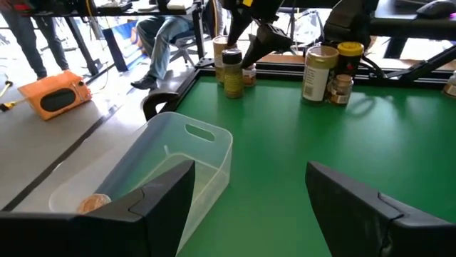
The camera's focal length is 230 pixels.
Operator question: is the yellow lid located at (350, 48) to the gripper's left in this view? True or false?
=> false
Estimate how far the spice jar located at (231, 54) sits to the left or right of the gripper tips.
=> 8 millimeters to the left
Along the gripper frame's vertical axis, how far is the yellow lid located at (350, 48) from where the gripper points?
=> 53 millimeters up
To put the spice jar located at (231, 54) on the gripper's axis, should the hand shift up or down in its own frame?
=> up
